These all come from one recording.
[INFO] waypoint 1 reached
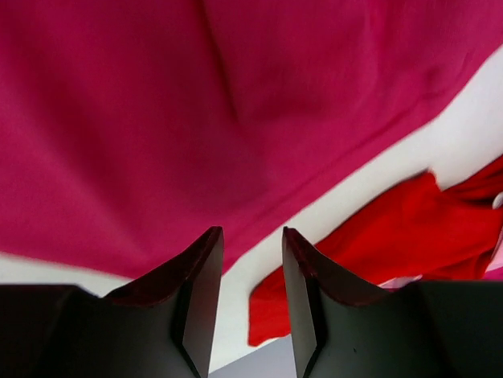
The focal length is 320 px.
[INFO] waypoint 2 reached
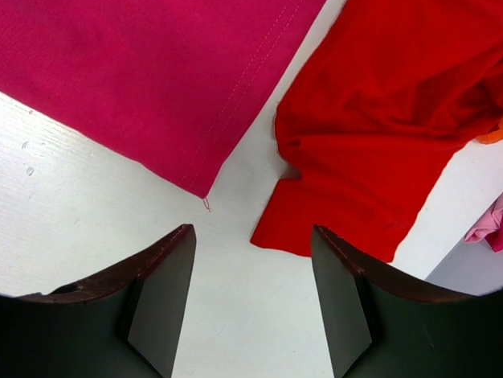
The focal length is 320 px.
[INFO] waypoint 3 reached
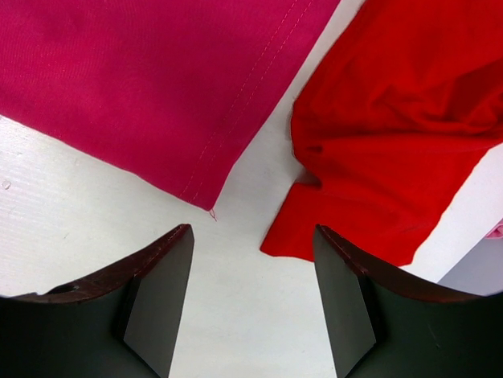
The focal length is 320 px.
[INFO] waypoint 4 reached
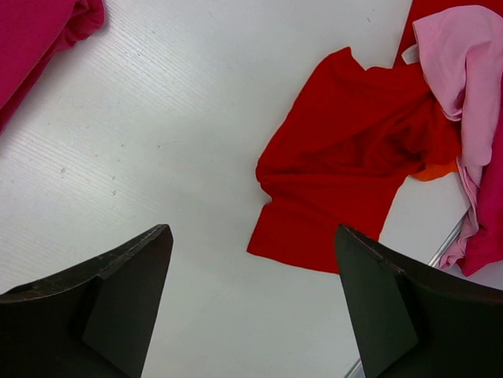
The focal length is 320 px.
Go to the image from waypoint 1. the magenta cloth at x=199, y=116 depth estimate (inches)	5
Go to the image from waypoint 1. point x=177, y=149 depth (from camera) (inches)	5
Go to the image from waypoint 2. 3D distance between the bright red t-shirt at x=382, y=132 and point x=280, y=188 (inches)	3
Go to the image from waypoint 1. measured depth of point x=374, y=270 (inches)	10
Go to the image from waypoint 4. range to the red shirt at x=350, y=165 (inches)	14
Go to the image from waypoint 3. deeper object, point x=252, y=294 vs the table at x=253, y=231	point x=252, y=294
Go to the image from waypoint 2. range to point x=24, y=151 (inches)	7
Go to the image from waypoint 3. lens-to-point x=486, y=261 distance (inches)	15
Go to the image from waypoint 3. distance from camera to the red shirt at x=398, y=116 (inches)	8
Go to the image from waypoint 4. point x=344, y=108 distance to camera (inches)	13
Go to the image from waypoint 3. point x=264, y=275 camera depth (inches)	10
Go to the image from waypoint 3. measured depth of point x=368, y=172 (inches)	9
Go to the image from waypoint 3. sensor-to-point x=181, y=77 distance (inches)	6
